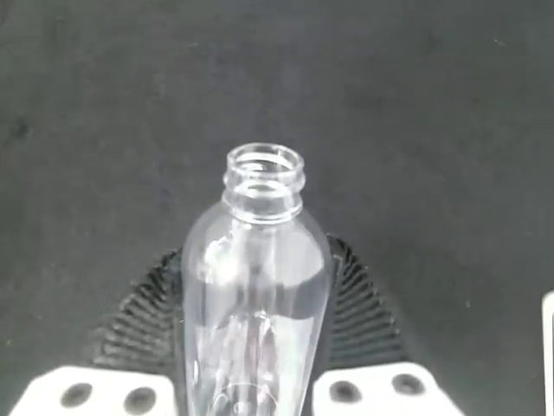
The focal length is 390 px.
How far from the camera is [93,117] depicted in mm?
222

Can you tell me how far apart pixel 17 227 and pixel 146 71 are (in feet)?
0.387

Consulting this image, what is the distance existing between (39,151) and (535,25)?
11.50 inches

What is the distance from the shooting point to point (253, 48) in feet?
0.724

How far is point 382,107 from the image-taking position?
230 millimetres

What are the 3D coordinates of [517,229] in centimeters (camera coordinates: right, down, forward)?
(15.4, 1.6, 24.7)

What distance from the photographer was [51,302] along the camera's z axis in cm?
23.9

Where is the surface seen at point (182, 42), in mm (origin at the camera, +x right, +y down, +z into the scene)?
(-49, -89, 218)

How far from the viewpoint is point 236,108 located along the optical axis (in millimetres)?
226

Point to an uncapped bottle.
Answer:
[256, 286]

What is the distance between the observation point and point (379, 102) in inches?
9.03

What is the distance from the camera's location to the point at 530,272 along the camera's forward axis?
25.3cm

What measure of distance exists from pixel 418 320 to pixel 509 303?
60 millimetres

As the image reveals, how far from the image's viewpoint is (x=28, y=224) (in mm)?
230

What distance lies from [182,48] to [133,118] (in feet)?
0.155
